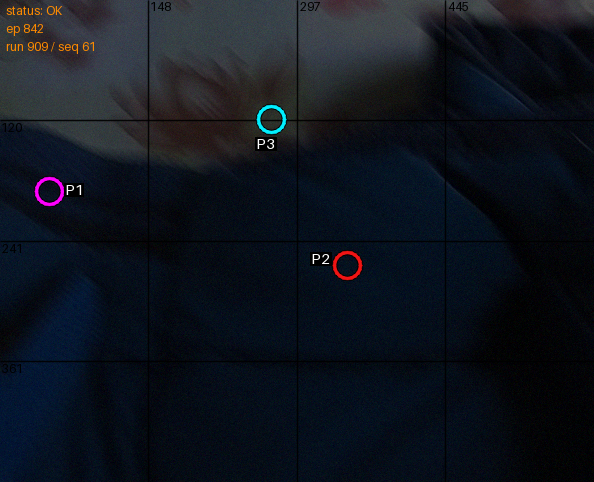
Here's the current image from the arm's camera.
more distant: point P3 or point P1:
point P3
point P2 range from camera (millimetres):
110
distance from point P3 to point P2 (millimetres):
80
